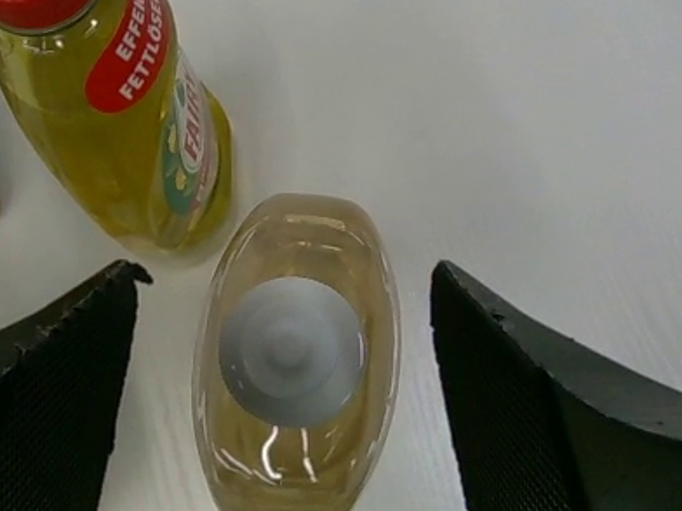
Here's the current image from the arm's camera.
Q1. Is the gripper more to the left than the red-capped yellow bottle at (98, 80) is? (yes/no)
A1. No.

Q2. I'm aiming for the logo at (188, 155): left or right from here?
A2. Left.

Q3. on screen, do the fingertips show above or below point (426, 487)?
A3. Above.

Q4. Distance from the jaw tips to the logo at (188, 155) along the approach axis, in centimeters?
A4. 8.0 cm.

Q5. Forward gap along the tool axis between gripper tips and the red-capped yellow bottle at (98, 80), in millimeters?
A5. 50 mm.

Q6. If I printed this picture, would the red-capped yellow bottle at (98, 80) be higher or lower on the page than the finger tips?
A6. Higher.

